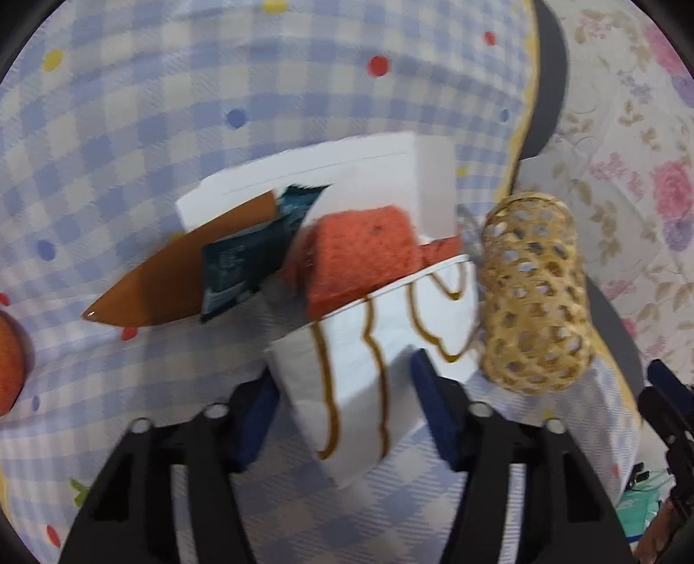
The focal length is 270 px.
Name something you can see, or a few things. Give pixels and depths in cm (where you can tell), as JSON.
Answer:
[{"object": "white paper bag", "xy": [348, 373], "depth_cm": 9.9}, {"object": "dark wrapper", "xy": [246, 259], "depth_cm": 10.2}, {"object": "reddish apple", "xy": [5, 361]}, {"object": "open white box", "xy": [384, 171], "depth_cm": 14.6}]

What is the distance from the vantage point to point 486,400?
138 millimetres

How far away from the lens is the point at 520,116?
0.205 metres

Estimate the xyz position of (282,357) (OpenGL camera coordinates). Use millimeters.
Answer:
(-22, -25, -88)

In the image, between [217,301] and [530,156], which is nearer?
[217,301]

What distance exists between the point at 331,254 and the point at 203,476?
93mm

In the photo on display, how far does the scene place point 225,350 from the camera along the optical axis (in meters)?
0.136

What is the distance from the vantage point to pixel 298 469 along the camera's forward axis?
3.85 inches

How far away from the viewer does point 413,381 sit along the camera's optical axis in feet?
0.355

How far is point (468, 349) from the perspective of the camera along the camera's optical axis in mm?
143

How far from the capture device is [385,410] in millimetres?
106

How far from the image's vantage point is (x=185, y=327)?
5.56 inches

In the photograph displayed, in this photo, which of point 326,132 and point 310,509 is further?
point 326,132

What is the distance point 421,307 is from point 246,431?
9.0 cm

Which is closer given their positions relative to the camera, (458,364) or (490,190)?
(458,364)

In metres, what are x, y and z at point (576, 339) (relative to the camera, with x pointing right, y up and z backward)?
(0.120, -0.029, -0.101)

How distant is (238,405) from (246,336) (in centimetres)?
7.0

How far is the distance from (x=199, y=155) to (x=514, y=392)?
0.773 feet
